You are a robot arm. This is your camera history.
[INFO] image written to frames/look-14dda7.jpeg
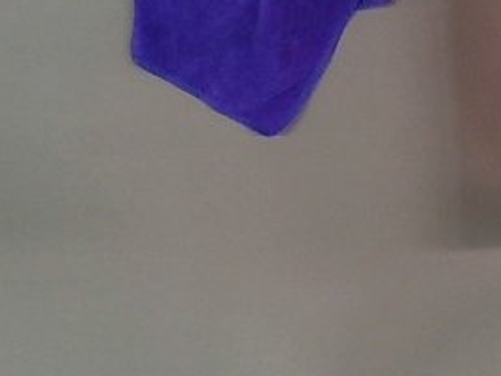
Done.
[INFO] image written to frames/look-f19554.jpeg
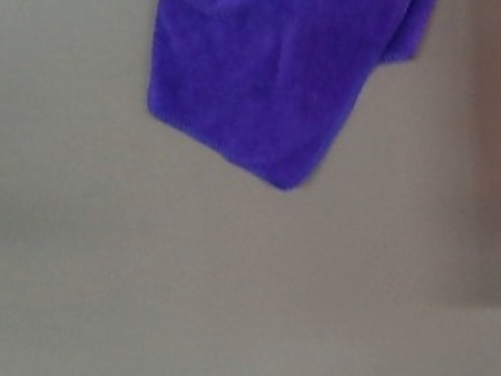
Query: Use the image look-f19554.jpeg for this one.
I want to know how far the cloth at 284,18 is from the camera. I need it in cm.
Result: about 51.6 cm
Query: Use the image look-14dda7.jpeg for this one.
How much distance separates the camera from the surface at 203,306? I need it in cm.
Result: about 66.9 cm
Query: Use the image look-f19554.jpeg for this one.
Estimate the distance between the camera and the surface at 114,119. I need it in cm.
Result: about 58.9 cm
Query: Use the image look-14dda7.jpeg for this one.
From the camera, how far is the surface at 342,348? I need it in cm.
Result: about 66.9 cm
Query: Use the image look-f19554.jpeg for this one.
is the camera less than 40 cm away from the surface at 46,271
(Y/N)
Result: N
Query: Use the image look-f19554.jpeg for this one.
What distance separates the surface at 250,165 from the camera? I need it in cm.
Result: about 58.3 cm
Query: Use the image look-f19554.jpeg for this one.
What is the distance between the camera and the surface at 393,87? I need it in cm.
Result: about 55.0 cm
